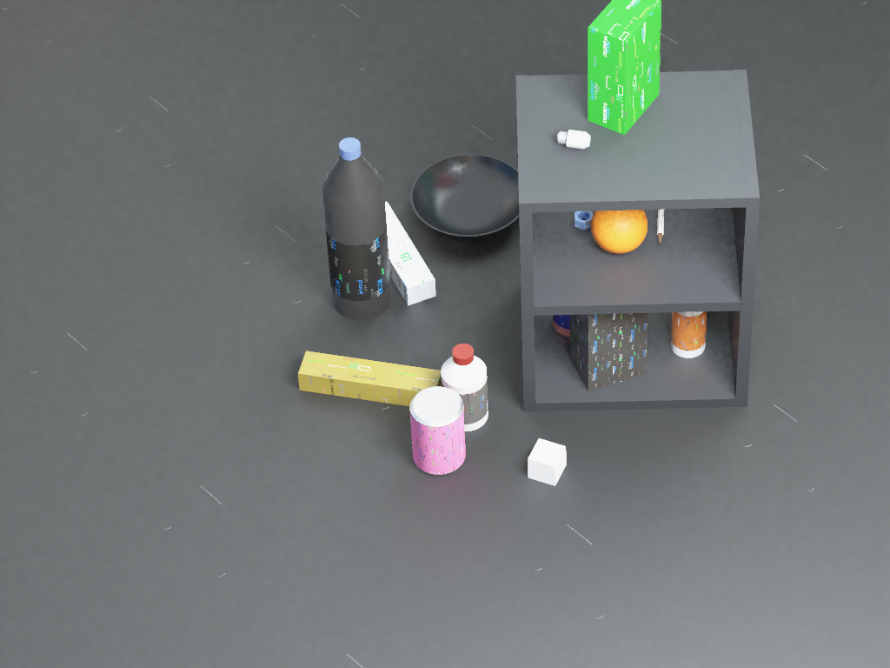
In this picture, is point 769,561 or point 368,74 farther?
point 368,74

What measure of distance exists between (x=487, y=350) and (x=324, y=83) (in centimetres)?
63.9

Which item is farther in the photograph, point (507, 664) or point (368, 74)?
point (368, 74)

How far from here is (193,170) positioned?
4557mm

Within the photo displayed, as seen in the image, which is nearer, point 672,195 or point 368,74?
point 672,195

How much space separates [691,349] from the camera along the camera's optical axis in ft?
13.833

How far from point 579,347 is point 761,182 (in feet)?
1.656

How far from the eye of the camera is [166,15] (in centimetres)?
480.9

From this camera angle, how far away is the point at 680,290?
4.047m

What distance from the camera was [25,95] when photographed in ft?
15.382

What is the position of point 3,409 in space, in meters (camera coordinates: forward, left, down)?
(4.232, 0.634, 0.108)

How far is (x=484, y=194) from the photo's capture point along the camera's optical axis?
449.3 centimetres

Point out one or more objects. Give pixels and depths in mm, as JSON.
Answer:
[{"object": "block", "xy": [547, 462], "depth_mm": 4075}, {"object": "box", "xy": [623, 63], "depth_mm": 3881}]

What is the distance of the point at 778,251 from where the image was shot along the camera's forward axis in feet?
14.414

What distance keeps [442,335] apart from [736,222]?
49.1 cm

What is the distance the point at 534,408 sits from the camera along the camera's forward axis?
4188 mm

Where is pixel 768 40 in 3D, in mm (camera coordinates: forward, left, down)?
(4716, -518, -469)

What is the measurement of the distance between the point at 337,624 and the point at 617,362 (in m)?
0.568
